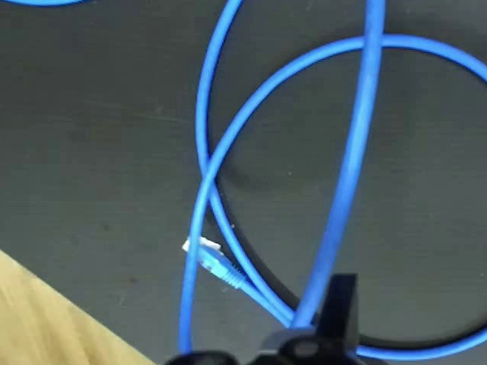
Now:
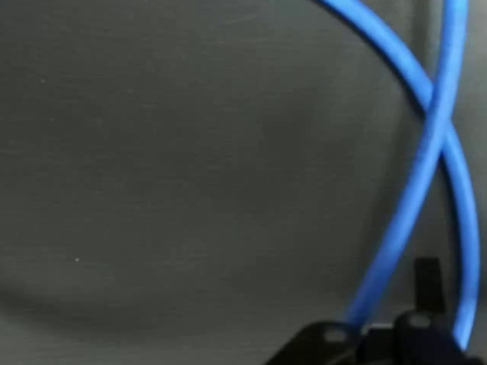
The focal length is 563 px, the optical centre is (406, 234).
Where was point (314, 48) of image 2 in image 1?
[389, 28]
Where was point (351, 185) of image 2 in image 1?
[425, 104]
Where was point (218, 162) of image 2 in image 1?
[351, 106]
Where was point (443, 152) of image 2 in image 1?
[473, 73]
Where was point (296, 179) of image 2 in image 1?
[394, 107]
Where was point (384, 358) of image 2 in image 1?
on the gripper
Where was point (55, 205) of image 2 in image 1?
[277, 145]
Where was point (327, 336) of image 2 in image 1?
on the gripper
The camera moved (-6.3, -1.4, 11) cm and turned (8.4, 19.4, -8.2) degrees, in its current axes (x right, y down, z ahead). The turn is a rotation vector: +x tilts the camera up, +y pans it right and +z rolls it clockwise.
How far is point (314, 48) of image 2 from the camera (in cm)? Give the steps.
In image 1: (389, 28)
Lens distortion: small
Without the rotation = (389, 28) rotated by (-8.4, -19.4, 8.2) degrees = (219, 94)
Disparity in x = 219 - 314 = -95 px
Pixels from centre = 219 - 406 = -187 px
Depth = (focal length × move right - pixels from centre × move ahead) / disparity = (563 × (-6.3) - (-187) × 11) / (-95) = (-3546.9 - (-2057)) / (-95) = -1489.9 / (-95) = 15.7 cm
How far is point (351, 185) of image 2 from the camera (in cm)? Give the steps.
In image 1: (425, 104)
Lens distortion: small
Without the rotation = (425, 104) rotated by (-8.4, -19.4, 8.2) degrees = (244, 176)
Disparity in x = 244 - 351 = -107 px
Pixels from centre = 244 - 406 = -162 px
Depth = (focal length × move right - pixels from centre × move ahead) / disparity = (563 × (-6.3) - (-162) × 11) / (-107) = (-3546.9 - (-1782)) / (-107) = -1764.9 / (-107) = 16.5 cm
